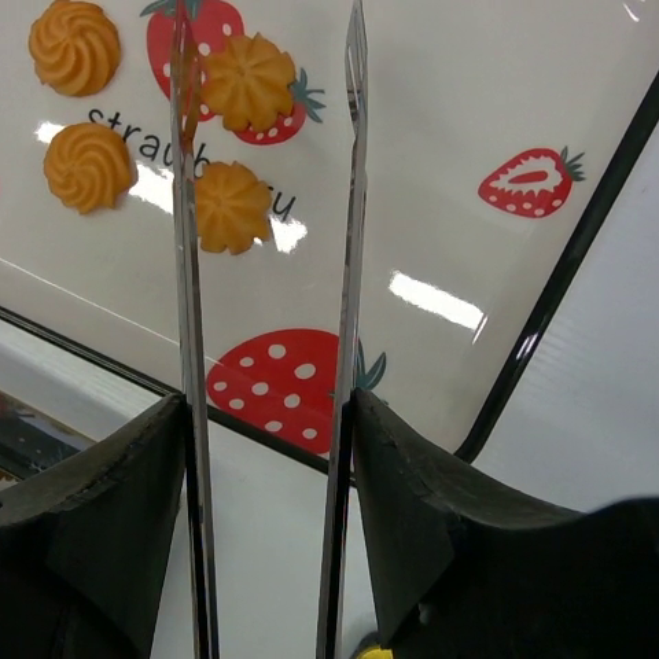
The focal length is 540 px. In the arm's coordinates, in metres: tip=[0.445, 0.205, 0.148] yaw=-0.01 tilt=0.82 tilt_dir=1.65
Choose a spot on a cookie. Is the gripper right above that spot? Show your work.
Cookie: pixel (73, 40)
Where the gripper would land: (301, 358)
Offset right in the picture ~ -0.099 m
Offset up in the picture ~ 0.147 m
Picture right, in the arm's axes = (cos(yaw), sin(yaw)) = (cos(-0.01), sin(-0.01)) = (1.000, -0.010)
Picture up, in the arm's axes = (-sin(yaw), cos(yaw)) = (0.010, 1.000)
Move = offset right * picture right + offset up * picture up = -0.099 * (1.000, -0.010) + 0.147 * (0.010, 1.000) = (-0.098, 0.148) m
Goal = tip + move = (0.445, 0.205) + (-0.098, 0.148) = (0.347, 0.353) m
Length of the move = sqrt((-0.098)**2 + 0.148**2) = 0.178 m
Lined up (within 0.02 m)? 0.178 >= 0.02, so no
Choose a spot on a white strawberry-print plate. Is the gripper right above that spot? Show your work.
White strawberry-print plate: pixel (515, 110)
Where the gripper would land: (301, 358)
Offset right in the picture ~ 0.096 m
Offset up in the picture ~ 0.109 m
Picture right, in the arm's axes = (cos(yaw), sin(yaw)) = (cos(-0.01), sin(-0.01)) = (1.000, -0.010)
Picture up, in the arm's axes = (-sin(yaw), cos(yaw)) = (0.010, 1.000)
Move = offset right * picture right + offset up * picture up = 0.096 * (1.000, -0.010) + 0.109 * (0.010, 1.000) = (0.097, 0.108) m
Goal = tip + move = (0.445, 0.205) + (0.097, 0.108) = (0.542, 0.313) m
Length of the move = sqrt(0.097**2 + 0.108**2) = 0.145 m
Lined up (within 0.02 m)? 0.145 >= 0.02, so no
